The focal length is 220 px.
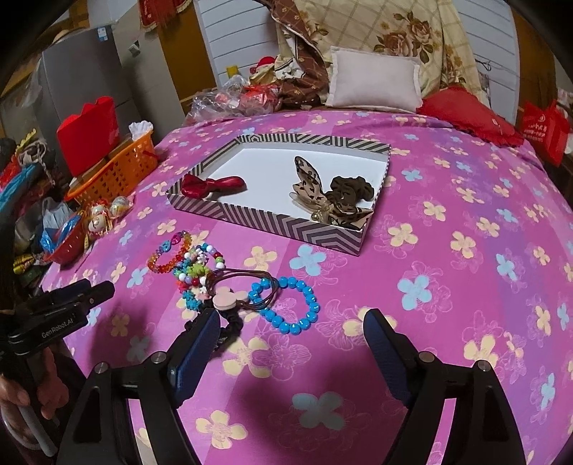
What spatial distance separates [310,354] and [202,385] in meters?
0.10

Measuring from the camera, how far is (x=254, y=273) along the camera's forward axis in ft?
0.76

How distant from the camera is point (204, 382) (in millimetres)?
164

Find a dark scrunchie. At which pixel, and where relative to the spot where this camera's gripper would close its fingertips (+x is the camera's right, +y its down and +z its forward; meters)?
[353, 188], offset (0.078, -0.118, 0.126)

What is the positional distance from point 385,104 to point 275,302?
2.884 feet

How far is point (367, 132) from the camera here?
437mm

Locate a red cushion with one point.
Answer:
(468, 110)

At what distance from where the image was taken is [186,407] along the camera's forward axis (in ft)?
0.48

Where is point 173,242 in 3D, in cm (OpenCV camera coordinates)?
(-17.0, -1.8, 29.4)

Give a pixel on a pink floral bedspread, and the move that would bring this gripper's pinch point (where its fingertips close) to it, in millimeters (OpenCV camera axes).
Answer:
[448,200], offset (235, -116, 128)

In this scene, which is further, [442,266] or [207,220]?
[207,220]

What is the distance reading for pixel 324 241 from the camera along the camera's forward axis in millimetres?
231

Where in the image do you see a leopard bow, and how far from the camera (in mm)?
[322,196], 261 mm

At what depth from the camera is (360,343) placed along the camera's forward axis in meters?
0.17

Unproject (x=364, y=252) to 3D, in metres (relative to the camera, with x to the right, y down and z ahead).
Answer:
(0.082, -0.002, 0.227)

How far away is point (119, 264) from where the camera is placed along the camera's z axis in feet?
0.97

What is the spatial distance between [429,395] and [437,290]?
16.6 cm

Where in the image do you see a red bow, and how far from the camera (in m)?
[211,185], 0.319 m

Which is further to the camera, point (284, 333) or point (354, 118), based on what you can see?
point (354, 118)

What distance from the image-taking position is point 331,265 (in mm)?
225

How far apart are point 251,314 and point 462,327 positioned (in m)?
0.20

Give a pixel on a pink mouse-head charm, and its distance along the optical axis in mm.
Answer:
(229, 298), 201 mm

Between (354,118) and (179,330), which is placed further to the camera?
(354,118)
